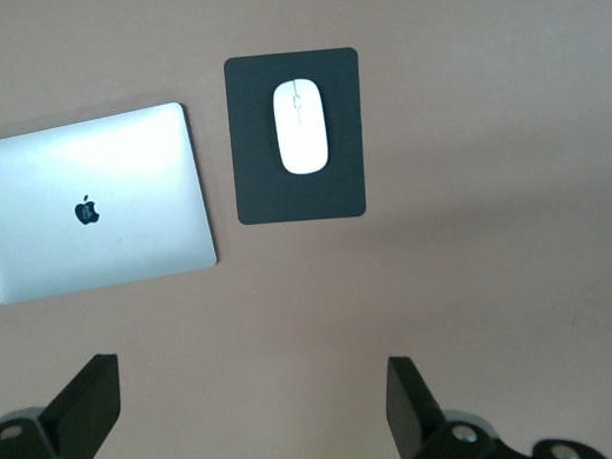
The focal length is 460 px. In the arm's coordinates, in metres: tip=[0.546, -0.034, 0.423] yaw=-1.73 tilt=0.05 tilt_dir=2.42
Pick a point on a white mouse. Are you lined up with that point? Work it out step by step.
White mouse: at (300, 127)
Where the gripper would land: (281, 213)
Error right in the image ≈ 0.024 m
Error up in the image ≈ 0.107 m
Image right, in the arm's axes = (cos(yaw), sin(yaw)) = (cos(-1.73), sin(-1.73)) = (-0.159, -0.987)
Image up, in the arm's axes = (-sin(yaw), cos(yaw)) = (0.987, -0.159)
Move = error right × image right + error up × image up = 0.024 × (-0.159, -0.987) + 0.107 × (0.987, -0.159) = (0.102, -0.041) m
New position = tip + move = (0.546, -0.034) + (0.102, -0.041) = (0.648, -0.075) m
Length of the move = √(0.102² + (-0.041)²) = 0.110 m
Lined up (within 0.02 m)? 0.110 ≥ 0.02, so no
